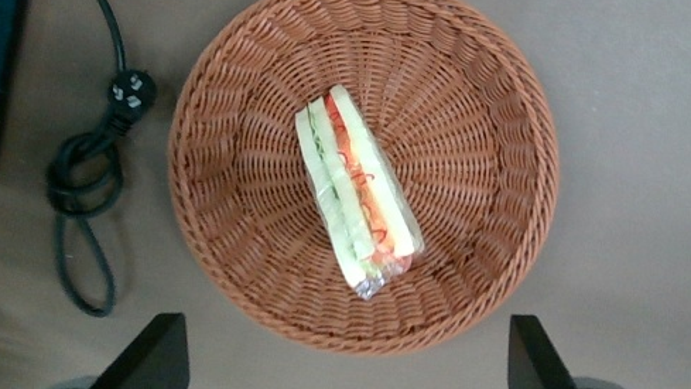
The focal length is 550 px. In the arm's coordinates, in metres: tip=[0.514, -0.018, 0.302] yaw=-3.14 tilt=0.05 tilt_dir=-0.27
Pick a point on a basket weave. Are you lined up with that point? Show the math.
Basket weave: at (448, 96)
Going straight down, the gripper lands at: (388, 175)
Offset right in the picture ~ 0.045 m
Offset up in the picture ~ 0.049 m
Picture right, in the arm's axes = (cos(yaw), sin(yaw)) = (cos(-3.14), sin(-3.14)) = (-1.000, -0.002)
Picture up, in the arm's axes = (-sin(yaw), cos(yaw)) = (0.002, -1.000)
Move = offset right * picture right + offset up * picture up = 0.045 * (-1.000, -0.002) + 0.049 * (0.002, -1.000) = (-0.045, -0.049) m
New position = tip + move = (0.514, -0.018) + (-0.045, -0.049) = (0.469, -0.067) m
Distance to move = sqrt((-0.045)**2 + (-0.049)**2) = 0.067 m
Lined up (within 0.02 m)? 0.067 >= 0.02, so no
